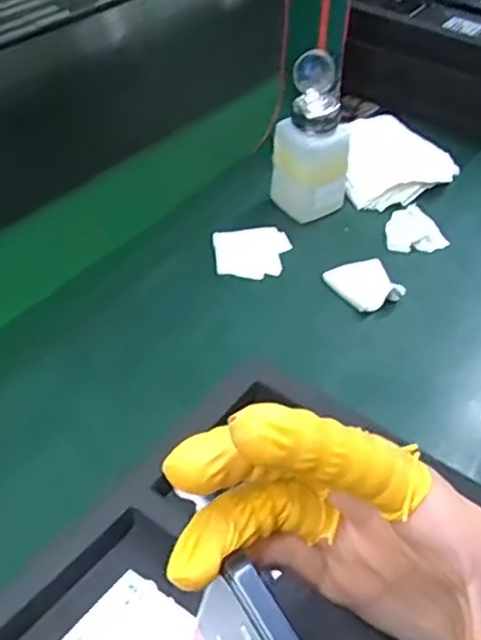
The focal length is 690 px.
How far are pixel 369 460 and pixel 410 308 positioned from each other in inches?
14.67

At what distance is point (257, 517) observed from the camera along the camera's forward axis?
0.689 feet

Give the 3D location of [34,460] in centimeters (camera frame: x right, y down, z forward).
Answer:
(-12.9, 8.9, 44.0)

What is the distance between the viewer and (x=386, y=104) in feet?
2.493

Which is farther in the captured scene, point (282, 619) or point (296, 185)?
point (296, 185)

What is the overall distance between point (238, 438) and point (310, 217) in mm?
447

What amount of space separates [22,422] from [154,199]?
352mm

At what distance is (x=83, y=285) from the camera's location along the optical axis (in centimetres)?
52.9

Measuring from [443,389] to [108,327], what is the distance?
0.789 ft

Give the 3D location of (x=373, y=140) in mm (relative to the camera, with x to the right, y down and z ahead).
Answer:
(134, -179, 687)

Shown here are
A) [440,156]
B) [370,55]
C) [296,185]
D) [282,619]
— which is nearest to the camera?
[282,619]

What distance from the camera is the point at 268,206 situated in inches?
24.85

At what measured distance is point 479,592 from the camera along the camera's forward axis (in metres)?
0.194

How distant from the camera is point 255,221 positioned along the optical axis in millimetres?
618

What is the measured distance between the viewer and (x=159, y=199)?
0.739 m

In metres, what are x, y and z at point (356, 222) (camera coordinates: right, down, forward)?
(0.106, -0.088, 0.624)

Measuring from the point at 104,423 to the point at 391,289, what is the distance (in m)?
0.242

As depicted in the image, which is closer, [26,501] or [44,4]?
[26,501]

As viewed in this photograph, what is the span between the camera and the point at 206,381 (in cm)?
45.9

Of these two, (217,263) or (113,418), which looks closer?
(113,418)

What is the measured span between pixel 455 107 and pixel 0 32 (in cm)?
56.1

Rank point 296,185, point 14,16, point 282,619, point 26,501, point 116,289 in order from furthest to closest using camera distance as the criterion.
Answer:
point 14,16 > point 296,185 > point 116,289 > point 26,501 > point 282,619

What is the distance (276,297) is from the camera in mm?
540
